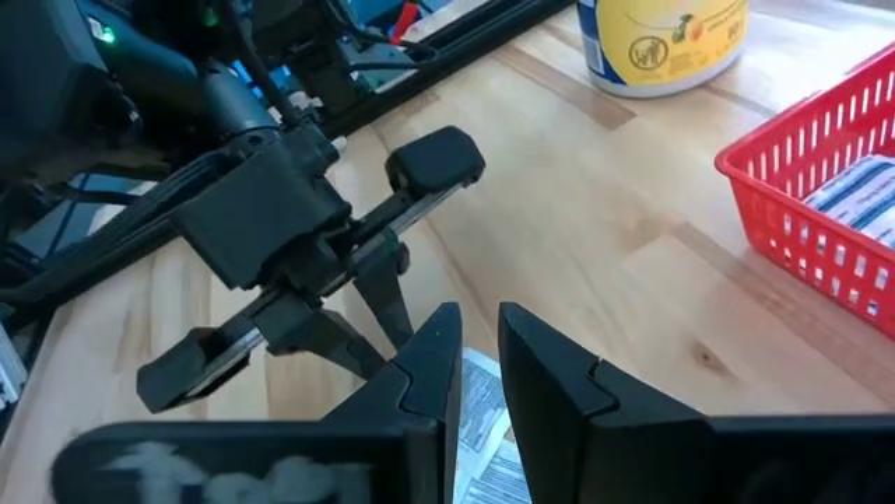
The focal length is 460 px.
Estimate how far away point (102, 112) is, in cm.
15.3
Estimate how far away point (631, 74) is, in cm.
31.5
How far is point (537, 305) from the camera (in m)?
0.249
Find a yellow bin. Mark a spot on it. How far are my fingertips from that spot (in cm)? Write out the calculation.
Where the fingertips would meet: at (488, 328), depth ≈ 10.9 cm
Yellow bin: at (663, 44), depth ≈ 29.2 cm
Forward = object depth − fingertip depth = 29.2 − 10.9 = 18.3 cm
Right of the fingertips ≈ 13.1 cm
Down from the fingertips ≈ -15.1 cm
Straight-line distance = √(forward² + right² + down²) = √(18.3² + 13.1² + (-15.1)²) = 27.1 cm
